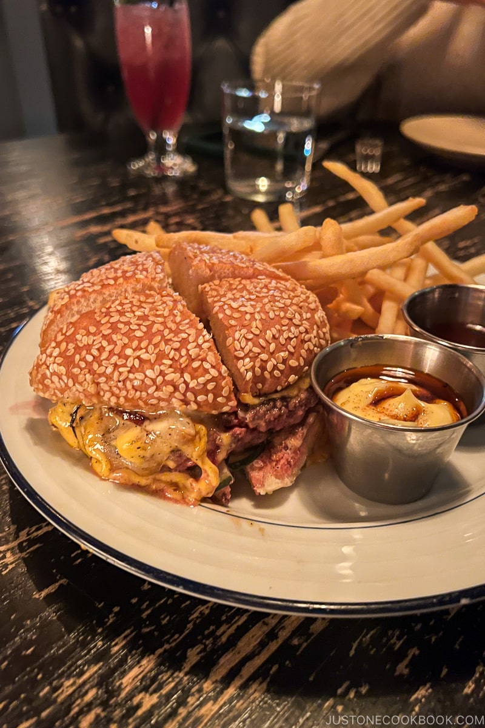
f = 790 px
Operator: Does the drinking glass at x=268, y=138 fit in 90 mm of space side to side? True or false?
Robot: True.
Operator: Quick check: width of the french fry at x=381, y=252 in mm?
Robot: For the french fry at x=381, y=252, the width is 9 mm.
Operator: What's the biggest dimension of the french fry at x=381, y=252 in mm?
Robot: The real-world length of the french fry at x=381, y=252 comes to approximately 85 mm.
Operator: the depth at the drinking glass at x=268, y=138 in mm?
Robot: The camera sees the drinking glass at x=268, y=138 at a depth of 566 mm.
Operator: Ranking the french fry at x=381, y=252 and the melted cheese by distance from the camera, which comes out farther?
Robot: Between the french fry at x=381, y=252 and the melted cheese, the object deeper in the scene is the french fry.
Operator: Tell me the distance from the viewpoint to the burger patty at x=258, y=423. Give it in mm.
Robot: Seen from the camera, the burger patty at x=258, y=423 lies at a depth of 300 mm.
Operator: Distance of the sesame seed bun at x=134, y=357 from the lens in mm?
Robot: Looking through the camera, the sesame seed bun at x=134, y=357 is about 293 mm away.
